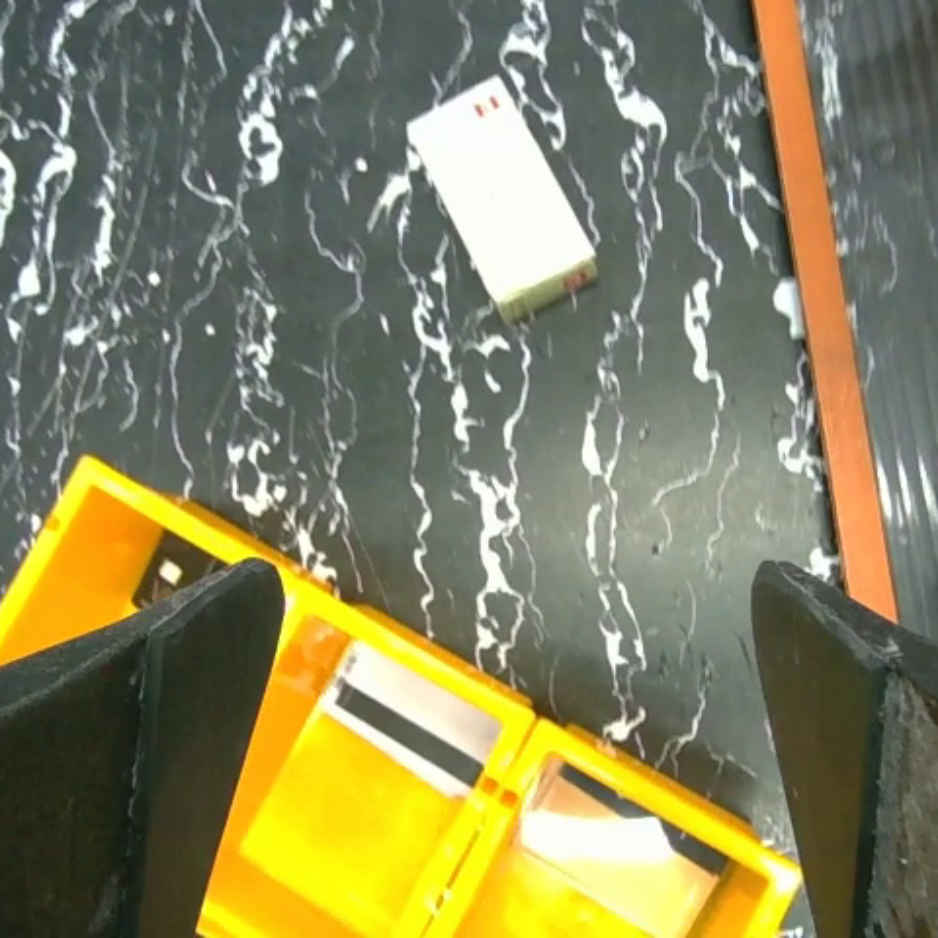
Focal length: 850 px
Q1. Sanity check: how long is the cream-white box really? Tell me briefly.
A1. Roughly 11.7 cm at its longest.

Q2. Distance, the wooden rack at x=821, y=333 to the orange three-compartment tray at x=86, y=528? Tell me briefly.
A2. ~36.2 cm

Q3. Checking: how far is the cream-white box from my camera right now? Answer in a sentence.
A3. That's 42.6 cm.

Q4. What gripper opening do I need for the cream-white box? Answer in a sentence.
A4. It's about 5.6 cm across.

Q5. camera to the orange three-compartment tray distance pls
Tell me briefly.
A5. Roughly 39.9 cm from the viewpoint.

